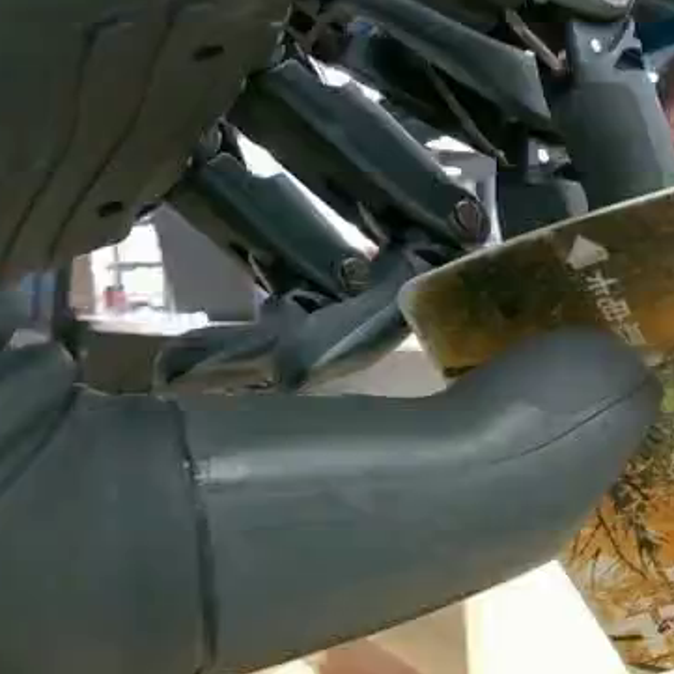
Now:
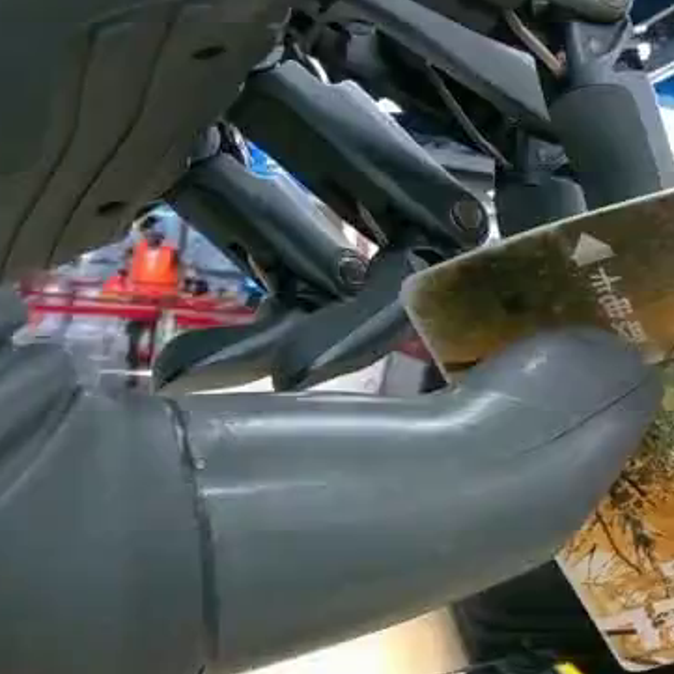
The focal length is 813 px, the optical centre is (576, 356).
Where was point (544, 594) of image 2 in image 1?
hidden
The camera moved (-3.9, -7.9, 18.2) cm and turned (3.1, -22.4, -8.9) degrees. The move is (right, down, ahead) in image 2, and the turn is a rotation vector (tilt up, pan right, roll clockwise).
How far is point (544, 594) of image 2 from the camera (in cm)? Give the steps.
In image 1: hidden, so can't triangulate
Estimated depth ≈ 68.6 cm
